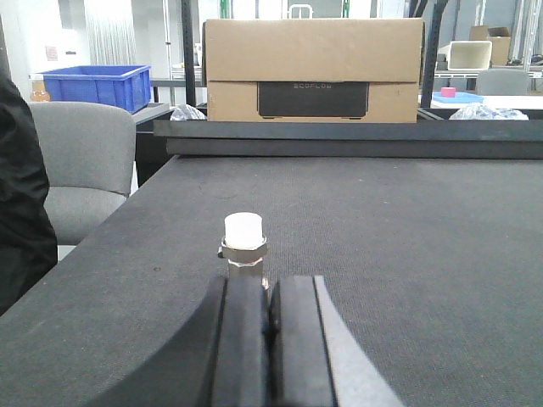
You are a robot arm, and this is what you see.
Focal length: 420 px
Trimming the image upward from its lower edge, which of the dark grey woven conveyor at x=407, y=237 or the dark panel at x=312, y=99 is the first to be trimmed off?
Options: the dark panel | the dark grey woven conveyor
the dark grey woven conveyor
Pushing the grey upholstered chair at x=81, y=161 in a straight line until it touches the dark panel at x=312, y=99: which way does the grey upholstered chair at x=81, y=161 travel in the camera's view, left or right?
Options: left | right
right
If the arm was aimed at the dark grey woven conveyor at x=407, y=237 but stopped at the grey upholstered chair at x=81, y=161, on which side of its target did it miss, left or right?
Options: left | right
left
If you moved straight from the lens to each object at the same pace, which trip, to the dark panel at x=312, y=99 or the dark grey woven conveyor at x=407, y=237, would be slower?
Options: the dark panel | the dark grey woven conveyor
the dark panel
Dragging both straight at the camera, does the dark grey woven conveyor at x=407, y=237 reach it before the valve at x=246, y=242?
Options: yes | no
no
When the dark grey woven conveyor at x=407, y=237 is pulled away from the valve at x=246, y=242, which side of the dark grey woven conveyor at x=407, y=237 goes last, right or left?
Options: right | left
left
